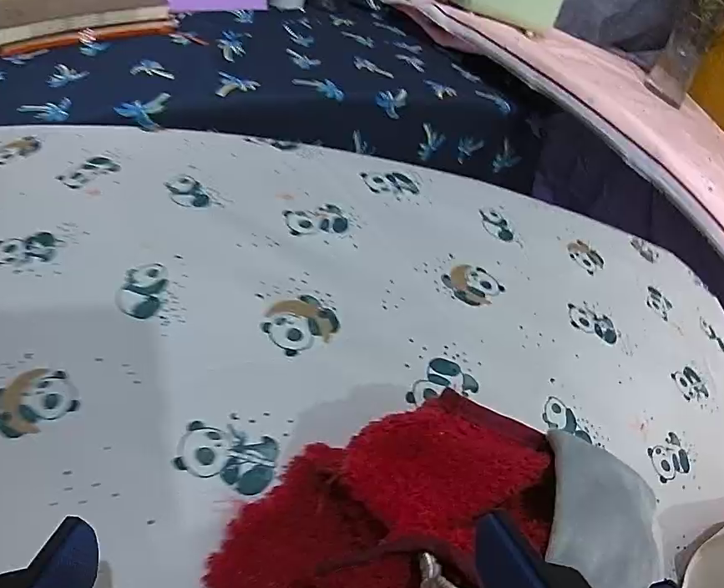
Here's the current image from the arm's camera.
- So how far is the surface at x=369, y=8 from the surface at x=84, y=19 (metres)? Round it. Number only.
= 0.51
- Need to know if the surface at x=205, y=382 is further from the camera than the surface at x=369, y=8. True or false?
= False
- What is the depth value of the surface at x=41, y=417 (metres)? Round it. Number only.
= 0.16
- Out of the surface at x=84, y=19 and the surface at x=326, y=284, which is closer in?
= surface at x=326, y=284
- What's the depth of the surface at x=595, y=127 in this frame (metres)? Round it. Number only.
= 0.55
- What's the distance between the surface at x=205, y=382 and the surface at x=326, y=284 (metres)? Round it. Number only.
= 0.08
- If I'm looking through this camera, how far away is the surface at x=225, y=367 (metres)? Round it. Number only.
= 0.20
